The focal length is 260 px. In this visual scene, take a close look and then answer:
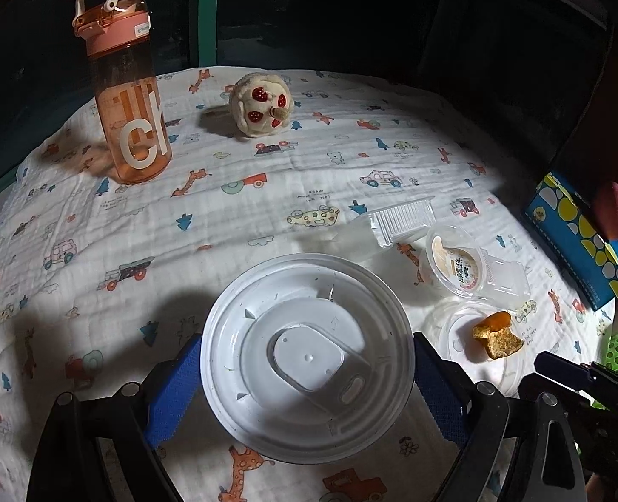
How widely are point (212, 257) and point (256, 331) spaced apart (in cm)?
10.5

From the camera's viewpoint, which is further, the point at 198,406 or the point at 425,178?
the point at 425,178

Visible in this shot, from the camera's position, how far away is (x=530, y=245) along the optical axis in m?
0.273

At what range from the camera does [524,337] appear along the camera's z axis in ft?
0.620

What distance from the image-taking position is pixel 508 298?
19.6cm

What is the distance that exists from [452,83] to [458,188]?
0.536 metres

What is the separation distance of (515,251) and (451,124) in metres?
0.371

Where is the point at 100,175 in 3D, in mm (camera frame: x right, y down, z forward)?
(-271, -103, 251)

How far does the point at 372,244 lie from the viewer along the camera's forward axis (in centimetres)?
18.9

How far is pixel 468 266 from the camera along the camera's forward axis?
0.202 meters

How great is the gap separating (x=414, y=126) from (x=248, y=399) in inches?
19.47

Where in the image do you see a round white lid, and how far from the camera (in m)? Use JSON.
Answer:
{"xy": [306, 358], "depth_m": 0.112}

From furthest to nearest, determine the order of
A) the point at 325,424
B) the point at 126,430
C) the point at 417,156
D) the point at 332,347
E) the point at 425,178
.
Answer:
the point at 417,156
the point at 425,178
the point at 332,347
the point at 325,424
the point at 126,430

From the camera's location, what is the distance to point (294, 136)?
0.334 meters

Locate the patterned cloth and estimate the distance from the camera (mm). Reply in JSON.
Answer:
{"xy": [243, 200], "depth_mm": 241}

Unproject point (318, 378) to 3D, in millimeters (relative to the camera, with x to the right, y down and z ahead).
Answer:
(5, 57, 108)

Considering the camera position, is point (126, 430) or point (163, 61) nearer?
point (126, 430)

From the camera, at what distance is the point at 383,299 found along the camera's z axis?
11.8 centimetres

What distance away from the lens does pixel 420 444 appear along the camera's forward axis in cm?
13.2
